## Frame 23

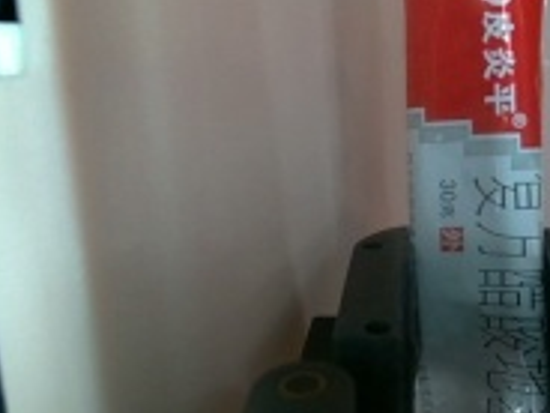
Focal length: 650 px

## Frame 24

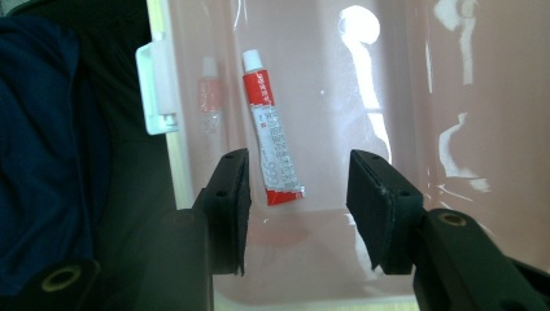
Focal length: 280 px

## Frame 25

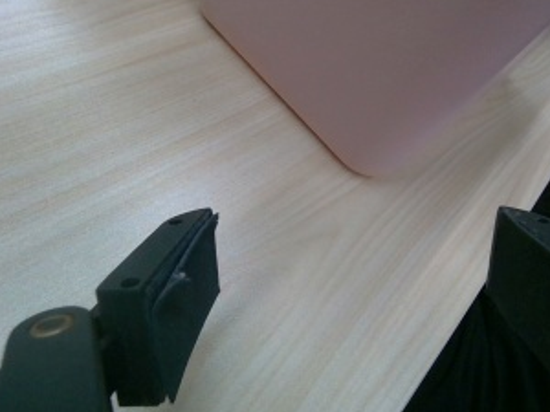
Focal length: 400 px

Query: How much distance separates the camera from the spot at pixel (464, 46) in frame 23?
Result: 9.2 cm
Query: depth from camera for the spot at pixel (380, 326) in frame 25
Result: 17.6 cm
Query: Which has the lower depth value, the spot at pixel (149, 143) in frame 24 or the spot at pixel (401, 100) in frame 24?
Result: the spot at pixel (401, 100) in frame 24
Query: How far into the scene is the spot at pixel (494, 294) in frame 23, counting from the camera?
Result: 9.1 cm
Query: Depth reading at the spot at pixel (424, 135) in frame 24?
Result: 23.6 cm
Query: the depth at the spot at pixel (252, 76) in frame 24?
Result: 22.4 cm
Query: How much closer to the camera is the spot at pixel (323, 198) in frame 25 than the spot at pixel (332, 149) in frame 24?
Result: 4.2 cm
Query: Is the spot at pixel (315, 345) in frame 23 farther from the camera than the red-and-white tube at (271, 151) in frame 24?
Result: no
